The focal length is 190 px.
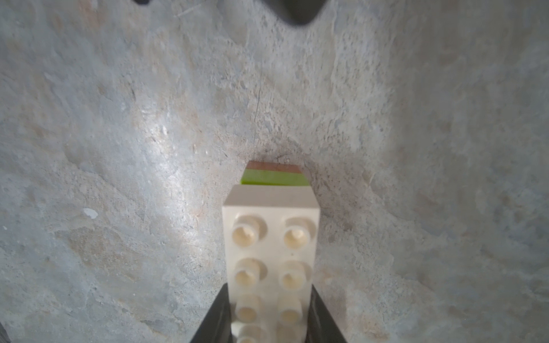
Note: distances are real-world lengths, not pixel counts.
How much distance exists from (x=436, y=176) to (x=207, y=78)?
0.507 feet

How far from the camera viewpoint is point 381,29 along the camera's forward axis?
0.341 feet

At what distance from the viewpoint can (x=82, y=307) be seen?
15.6 cm

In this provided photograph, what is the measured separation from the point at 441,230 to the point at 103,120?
0.766 feet

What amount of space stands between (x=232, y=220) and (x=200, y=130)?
7.2 cm

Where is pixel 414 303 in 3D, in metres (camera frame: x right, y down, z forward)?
(0.118, 0.090, 0.153)

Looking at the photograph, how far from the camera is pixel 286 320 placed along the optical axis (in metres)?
0.075

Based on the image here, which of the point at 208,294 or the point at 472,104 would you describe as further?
the point at 208,294

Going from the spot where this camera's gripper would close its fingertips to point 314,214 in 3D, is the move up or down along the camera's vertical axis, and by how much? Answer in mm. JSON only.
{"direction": "up", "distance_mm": 40}

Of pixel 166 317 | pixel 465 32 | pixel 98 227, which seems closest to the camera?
pixel 465 32

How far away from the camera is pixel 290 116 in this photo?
0.116 m

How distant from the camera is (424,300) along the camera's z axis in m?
0.152

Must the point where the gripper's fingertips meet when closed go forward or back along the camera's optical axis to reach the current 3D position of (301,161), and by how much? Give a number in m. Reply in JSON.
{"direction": "forward", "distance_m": 0.028}

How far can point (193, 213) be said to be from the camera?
0.437 ft

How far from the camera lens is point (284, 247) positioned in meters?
0.067

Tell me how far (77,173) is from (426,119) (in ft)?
0.731

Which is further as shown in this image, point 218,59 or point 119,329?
point 119,329

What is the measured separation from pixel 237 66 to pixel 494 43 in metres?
0.141

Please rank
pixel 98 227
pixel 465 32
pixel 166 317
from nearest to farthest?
pixel 465 32 < pixel 98 227 < pixel 166 317

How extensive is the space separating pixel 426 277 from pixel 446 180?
72 mm

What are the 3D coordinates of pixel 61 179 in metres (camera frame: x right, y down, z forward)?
(-0.135, -0.001, 0.128)

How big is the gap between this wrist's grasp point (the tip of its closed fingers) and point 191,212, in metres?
0.071

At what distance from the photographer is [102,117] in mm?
117

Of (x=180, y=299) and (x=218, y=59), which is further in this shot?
(x=180, y=299)

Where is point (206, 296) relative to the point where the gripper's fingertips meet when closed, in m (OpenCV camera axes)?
(-0.048, 0.034, 0.057)

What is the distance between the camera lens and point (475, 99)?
0.113 m

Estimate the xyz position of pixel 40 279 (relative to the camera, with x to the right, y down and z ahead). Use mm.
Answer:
(-175, 70, 149)
